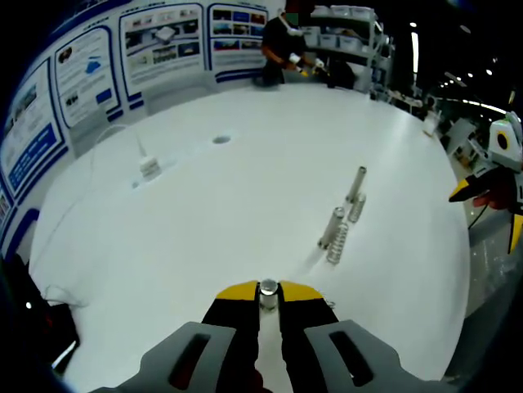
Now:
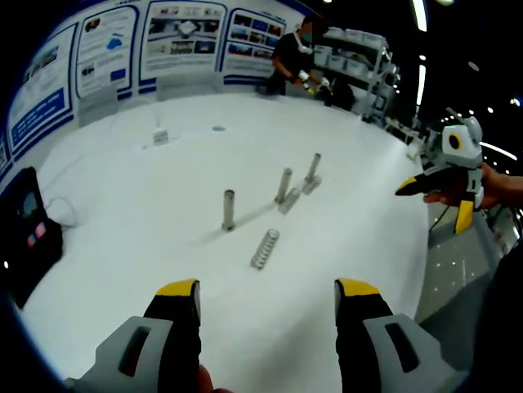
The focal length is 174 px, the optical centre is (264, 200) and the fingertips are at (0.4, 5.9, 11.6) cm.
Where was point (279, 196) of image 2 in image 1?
[326, 241]
